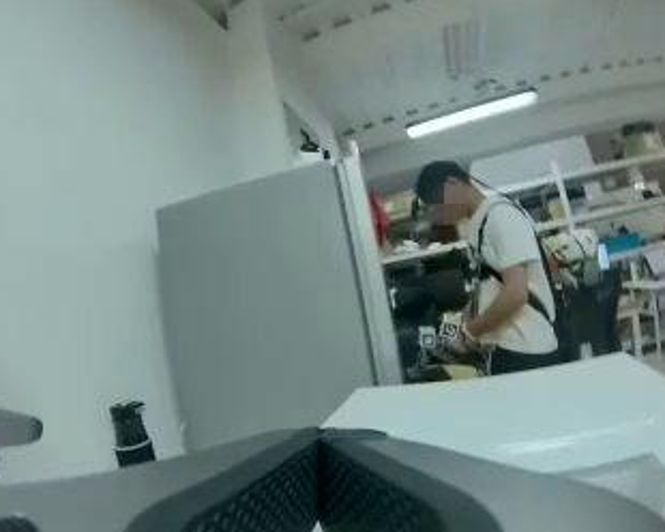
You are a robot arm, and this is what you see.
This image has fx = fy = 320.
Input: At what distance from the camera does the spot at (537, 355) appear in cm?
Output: Approx. 106.5 centimeters.
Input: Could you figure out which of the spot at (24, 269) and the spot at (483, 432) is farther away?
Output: The spot at (24, 269).
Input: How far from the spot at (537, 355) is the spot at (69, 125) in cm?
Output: Approx. 166.7 centimeters.
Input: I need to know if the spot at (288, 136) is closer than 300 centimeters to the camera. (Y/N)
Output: Y.
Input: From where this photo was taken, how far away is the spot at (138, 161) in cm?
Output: Approx. 90.9 centimeters.
